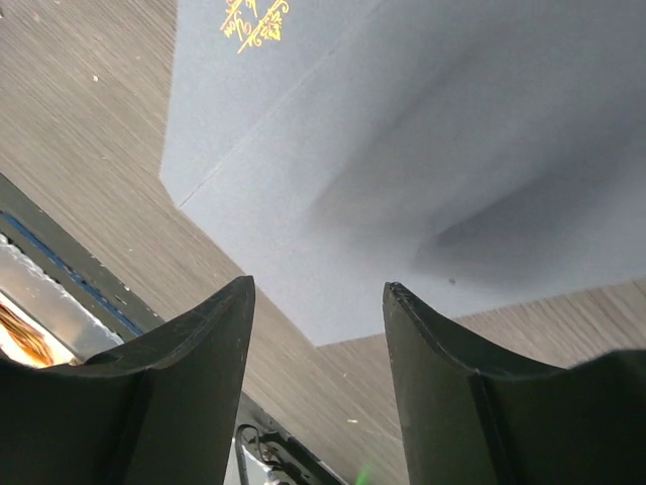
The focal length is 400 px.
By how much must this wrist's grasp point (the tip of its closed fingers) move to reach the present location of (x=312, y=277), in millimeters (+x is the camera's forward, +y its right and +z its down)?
(47, -3, -1)

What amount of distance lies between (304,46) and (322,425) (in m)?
0.265

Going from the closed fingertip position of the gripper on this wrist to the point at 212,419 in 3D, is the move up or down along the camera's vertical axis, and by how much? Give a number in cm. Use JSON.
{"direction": "down", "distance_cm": 2.7}

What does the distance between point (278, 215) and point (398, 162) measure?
6.7 cm

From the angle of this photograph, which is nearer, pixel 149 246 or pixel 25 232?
pixel 149 246

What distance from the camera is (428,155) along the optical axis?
12.9 cm

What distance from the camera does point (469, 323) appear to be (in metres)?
0.166

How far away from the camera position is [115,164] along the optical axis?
21.9cm

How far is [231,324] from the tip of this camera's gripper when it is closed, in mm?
41

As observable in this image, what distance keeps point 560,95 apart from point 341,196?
0.264 ft

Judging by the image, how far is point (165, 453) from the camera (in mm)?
71

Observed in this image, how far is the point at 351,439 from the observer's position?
0.289 m

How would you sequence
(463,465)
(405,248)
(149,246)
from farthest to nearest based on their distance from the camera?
(149,246)
(405,248)
(463,465)

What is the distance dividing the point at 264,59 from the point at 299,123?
2.5 cm

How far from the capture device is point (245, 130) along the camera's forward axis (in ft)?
0.525

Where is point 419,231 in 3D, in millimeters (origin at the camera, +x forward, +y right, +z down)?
(150, 36, -4)

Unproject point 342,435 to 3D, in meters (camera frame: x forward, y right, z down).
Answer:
(0.293, 0.014, 0.144)

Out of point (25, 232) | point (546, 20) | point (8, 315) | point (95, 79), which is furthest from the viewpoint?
point (8, 315)

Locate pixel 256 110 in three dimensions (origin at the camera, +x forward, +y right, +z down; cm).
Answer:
(15.1, -2.6, -5.0)

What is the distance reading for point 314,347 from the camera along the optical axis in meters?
0.235

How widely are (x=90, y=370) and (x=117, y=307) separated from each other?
1.087ft

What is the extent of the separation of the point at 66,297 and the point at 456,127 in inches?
16.74

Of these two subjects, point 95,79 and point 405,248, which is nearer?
point 405,248

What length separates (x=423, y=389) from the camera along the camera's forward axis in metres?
0.093

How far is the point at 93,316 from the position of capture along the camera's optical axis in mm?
397

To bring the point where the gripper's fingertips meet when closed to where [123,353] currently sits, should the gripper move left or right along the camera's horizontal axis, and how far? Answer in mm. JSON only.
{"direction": "left", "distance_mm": 38}

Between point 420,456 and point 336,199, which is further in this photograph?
point 336,199
